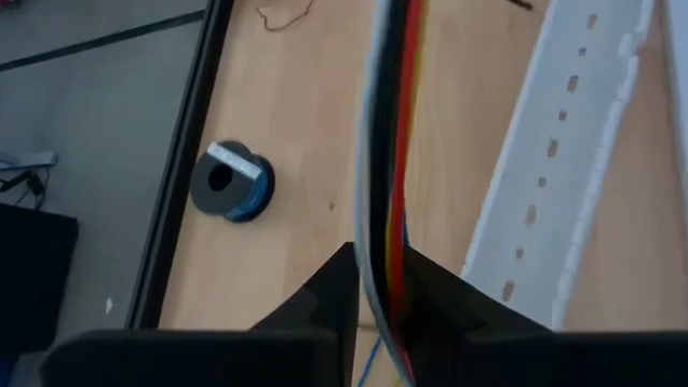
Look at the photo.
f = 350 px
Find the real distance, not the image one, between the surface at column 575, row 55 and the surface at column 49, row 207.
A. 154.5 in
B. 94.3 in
B
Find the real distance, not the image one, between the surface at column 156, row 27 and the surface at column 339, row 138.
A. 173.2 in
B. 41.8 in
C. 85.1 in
C
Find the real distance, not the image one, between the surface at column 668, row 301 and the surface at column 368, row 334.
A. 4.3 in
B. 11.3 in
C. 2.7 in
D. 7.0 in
D
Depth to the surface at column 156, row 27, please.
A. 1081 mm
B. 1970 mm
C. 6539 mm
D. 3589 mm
B
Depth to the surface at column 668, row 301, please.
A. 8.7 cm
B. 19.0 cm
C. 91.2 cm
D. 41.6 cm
B
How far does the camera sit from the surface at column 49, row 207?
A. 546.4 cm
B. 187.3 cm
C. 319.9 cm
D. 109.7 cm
B
